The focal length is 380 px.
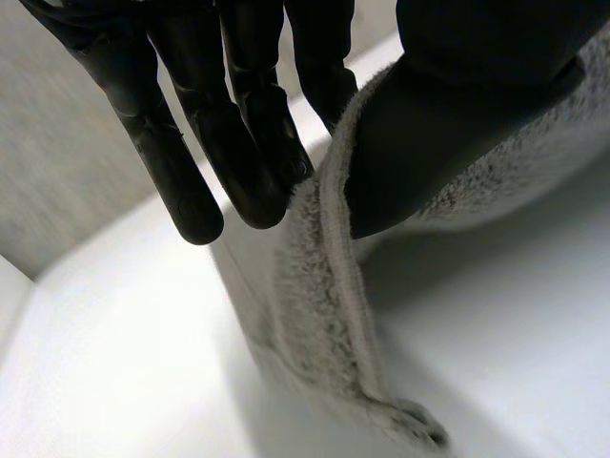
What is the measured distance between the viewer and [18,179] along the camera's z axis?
58.5 cm

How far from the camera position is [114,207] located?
64.5 centimetres

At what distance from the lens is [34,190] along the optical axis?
59.6 cm

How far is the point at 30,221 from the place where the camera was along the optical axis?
0.604 m

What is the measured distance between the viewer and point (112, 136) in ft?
2.016

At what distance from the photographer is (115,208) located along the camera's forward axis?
0.646m

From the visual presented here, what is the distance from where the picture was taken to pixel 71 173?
60.9cm

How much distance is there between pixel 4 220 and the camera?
59.0 centimetres

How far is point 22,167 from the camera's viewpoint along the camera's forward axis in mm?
582
